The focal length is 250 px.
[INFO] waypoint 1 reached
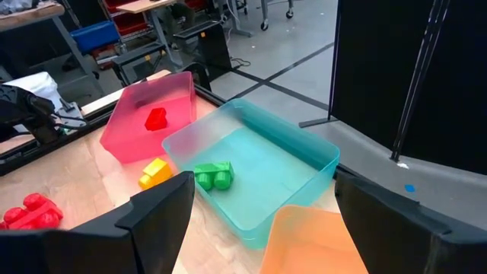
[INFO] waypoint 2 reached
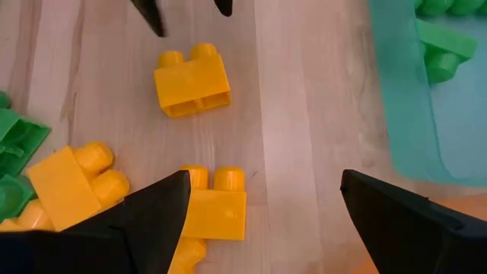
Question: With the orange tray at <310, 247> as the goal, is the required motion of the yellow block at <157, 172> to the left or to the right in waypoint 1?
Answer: right

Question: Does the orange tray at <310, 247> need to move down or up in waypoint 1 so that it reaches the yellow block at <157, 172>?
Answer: up

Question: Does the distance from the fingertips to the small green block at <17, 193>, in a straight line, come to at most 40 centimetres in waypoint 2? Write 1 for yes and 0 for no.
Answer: 1

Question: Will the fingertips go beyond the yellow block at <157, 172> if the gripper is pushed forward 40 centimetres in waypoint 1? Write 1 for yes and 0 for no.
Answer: 1

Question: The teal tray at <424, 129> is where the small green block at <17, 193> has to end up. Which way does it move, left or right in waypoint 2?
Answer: right

